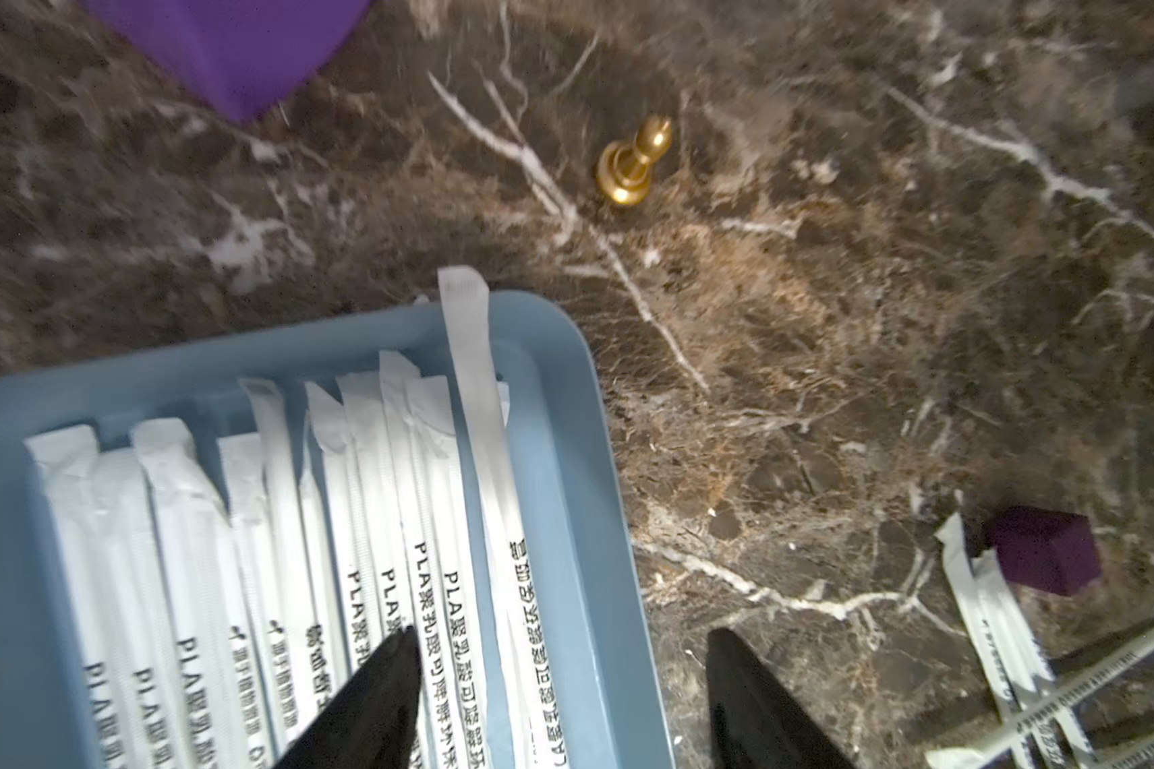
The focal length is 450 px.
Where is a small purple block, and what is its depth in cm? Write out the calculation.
Position in the image: (1047, 551)
Opposite edges: (1036, 588), (1048, 510)
Size in the image = sqrt((1048 - 1036)^2 + (588 - 510)^2) = 79 px
Real size ≈ 3.8 cm
Distance = focal length * real size / size in the image = 450 * 3.8 / 79 = 21.6 cm
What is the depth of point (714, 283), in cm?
21.0
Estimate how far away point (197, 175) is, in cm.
16.0
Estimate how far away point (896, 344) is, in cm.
23.6
